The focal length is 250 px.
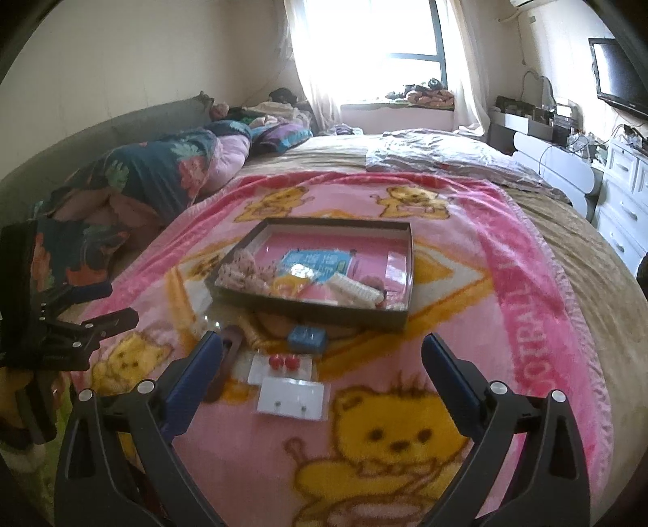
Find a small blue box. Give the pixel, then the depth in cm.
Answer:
(307, 339), 27.8 cm

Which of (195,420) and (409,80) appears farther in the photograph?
(409,80)

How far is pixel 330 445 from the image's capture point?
0.19m

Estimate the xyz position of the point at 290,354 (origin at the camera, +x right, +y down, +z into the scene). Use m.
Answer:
(-0.038, 0.106, 0.288)

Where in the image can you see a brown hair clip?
[228,353]

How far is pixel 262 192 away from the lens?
0.78 meters

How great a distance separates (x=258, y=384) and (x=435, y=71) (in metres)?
3.59

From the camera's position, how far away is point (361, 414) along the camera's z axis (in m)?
0.21

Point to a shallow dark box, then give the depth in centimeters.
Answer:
(324, 313), 31.0 centimeters

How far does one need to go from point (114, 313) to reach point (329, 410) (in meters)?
0.22

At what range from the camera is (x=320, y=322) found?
325 millimetres

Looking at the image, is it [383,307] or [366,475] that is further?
[383,307]

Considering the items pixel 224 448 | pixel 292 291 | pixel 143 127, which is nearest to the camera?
pixel 224 448

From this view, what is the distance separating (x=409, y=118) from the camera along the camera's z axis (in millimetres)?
2326

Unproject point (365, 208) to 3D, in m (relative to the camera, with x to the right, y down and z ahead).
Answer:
(0.107, -0.140, 0.585)

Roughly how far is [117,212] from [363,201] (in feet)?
2.49

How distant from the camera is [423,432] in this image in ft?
0.60

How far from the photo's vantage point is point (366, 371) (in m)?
0.26

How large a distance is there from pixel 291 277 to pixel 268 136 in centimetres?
125.9

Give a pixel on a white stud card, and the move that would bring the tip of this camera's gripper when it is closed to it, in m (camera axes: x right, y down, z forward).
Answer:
(292, 399), offset (-0.030, 0.097, 0.093)

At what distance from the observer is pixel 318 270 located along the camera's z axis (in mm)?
408
